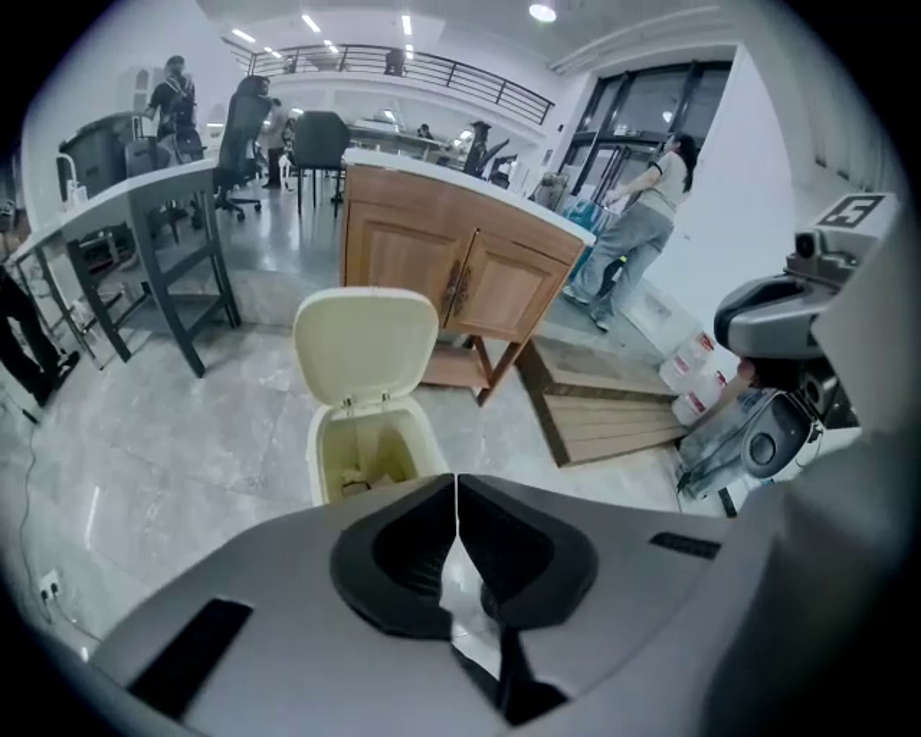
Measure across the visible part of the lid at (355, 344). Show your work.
Actual size ~ 18.2 cm
Endpoints: (296, 349), (435, 339)
Apparent size = sqrt((435 - 296)**2 + (349 - 339)**2) = 139 px
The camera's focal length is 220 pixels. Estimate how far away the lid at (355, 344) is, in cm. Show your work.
Distance from the camera = focal length * actual size / apparent size = 220 * 18.2 / 139 = 28.8 cm
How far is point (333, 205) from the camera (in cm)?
176.4
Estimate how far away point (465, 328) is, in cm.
62.7
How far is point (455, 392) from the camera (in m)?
1.003
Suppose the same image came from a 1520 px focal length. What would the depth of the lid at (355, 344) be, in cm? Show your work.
Distance from the camera = focal length * actual size / apparent size = 1520 * 18.2 / 139 = 199.0 cm
